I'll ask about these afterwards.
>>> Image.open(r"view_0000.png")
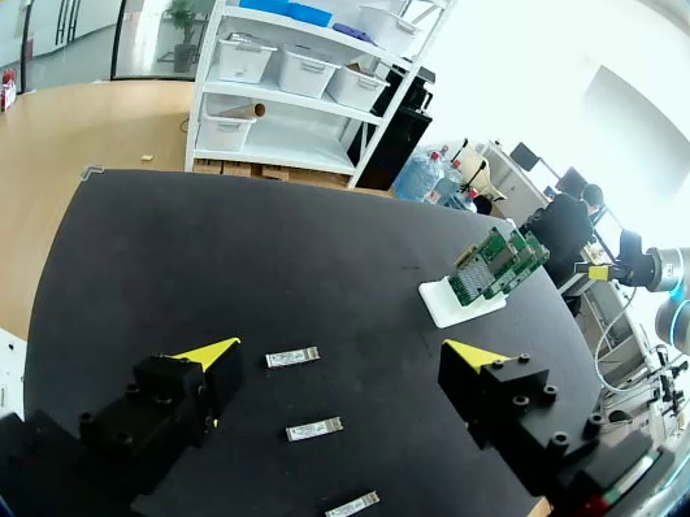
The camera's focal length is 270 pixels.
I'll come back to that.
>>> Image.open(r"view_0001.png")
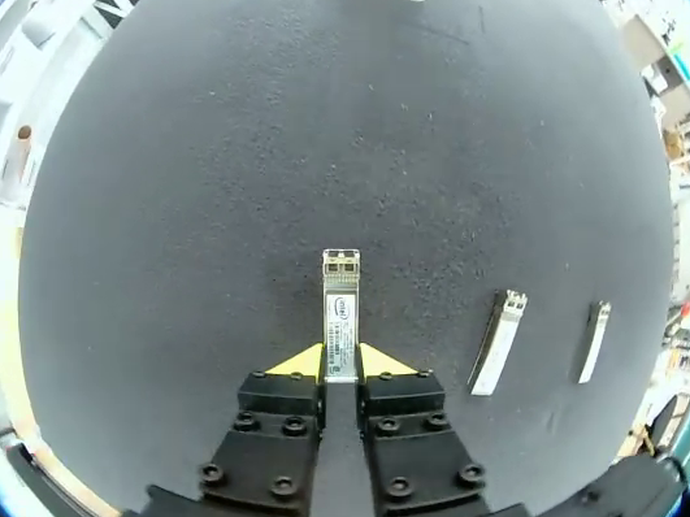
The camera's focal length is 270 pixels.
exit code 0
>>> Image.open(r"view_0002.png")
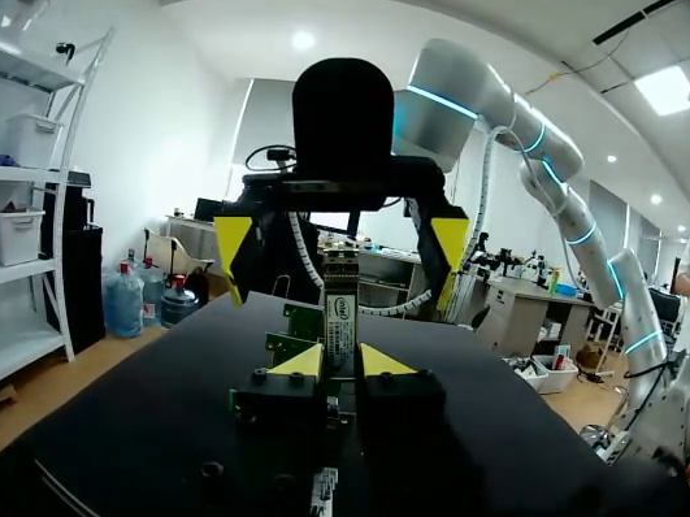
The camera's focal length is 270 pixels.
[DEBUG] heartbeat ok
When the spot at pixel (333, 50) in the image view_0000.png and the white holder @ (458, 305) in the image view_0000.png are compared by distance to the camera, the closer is the white holder @ (458, 305) in the image view_0000.png.
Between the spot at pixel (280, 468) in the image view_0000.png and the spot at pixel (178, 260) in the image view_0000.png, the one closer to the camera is the spot at pixel (280, 468) in the image view_0000.png.
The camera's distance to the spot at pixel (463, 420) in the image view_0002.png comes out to 0.319 meters.
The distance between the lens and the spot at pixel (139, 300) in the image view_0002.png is 1.408 meters.
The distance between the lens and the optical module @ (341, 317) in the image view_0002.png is 0.110 meters.
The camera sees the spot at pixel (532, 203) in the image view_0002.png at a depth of 2.859 meters.
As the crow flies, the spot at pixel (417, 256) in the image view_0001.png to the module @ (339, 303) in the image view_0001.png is 0.044 meters.
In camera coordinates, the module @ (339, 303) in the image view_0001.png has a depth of 0.104 meters.
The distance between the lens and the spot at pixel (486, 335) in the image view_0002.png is 1.905 meters.
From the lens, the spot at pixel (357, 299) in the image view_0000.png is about 0.361 meters away.
